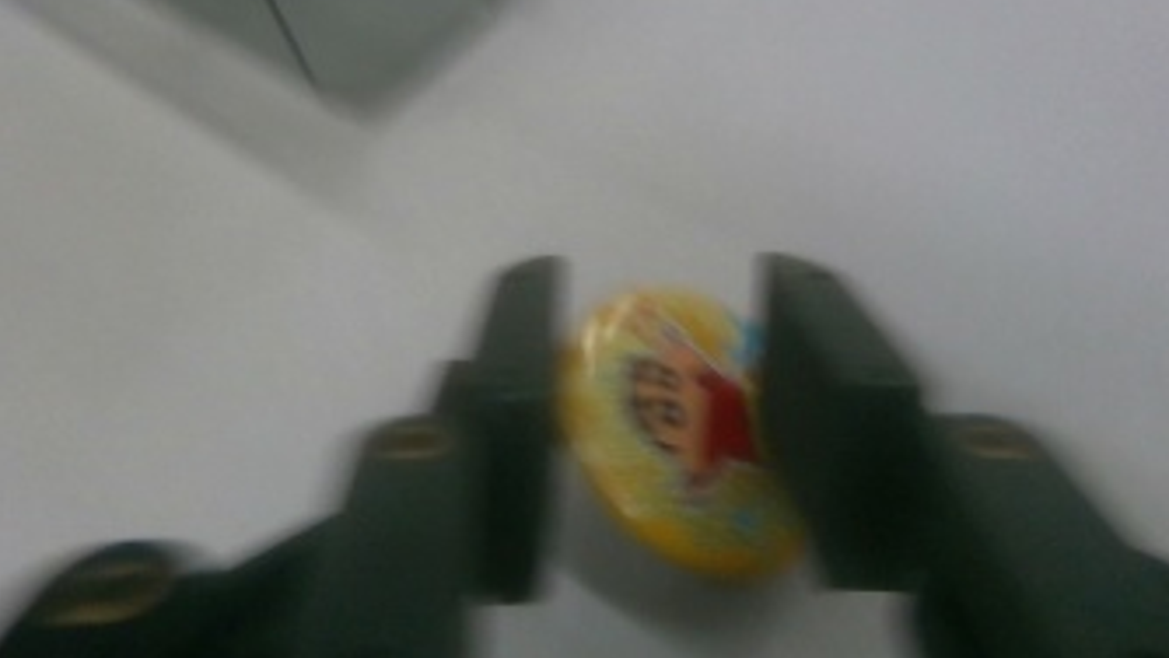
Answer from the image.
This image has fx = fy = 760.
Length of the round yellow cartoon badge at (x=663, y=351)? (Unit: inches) It comes to about 1.3 inches.
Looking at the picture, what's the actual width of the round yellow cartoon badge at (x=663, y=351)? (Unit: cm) I'd say 2.2 centimetres.
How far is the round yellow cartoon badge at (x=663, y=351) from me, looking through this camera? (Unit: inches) About 3.8 inches.
